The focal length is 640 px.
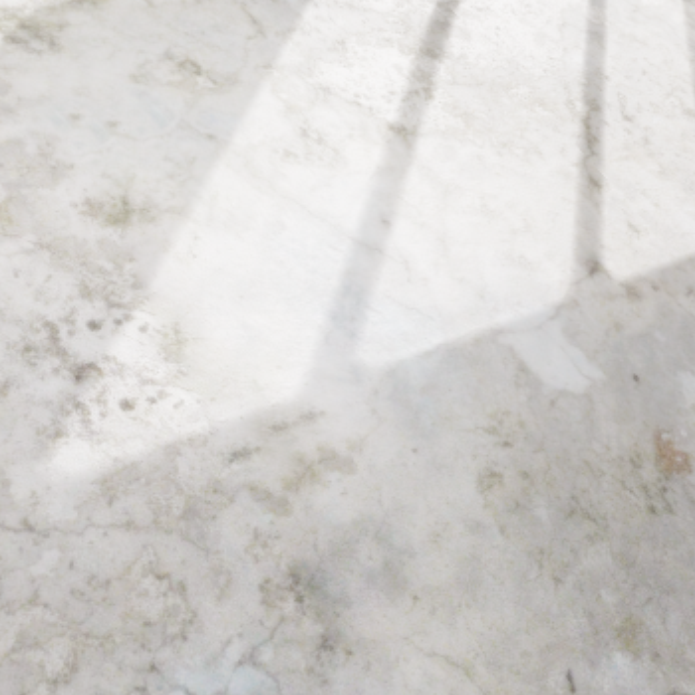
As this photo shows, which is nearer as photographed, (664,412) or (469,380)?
(469,380)

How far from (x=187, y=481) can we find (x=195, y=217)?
993mm

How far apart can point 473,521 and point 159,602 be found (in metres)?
0.96

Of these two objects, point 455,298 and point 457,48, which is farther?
point 457,48

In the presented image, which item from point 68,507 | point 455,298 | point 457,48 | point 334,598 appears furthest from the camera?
point 457,48

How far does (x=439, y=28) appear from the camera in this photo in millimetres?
3573

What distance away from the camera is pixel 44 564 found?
140 cm

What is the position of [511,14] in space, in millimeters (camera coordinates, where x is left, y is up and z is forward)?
(-874, 1836, 3941)

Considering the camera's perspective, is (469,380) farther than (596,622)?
Yes

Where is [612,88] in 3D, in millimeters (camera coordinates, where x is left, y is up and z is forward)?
(-1392, 1373, 3845)

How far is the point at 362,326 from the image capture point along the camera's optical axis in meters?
2.21

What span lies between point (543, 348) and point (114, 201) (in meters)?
1.62

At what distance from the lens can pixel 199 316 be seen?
1987mm

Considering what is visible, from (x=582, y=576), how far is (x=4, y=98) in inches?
98.5

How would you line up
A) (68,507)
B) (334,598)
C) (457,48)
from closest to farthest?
(68,507), (334,598), (457,48)

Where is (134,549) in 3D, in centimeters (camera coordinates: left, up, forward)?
(54, -51, 151)

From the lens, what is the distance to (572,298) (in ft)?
8.84

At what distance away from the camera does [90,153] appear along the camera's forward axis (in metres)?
2.21

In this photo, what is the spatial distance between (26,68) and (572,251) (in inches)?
89.9

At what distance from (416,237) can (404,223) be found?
76 mm

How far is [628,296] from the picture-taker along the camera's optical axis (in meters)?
2.83

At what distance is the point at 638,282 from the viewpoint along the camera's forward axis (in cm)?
291

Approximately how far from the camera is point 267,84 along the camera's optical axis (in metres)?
2.79
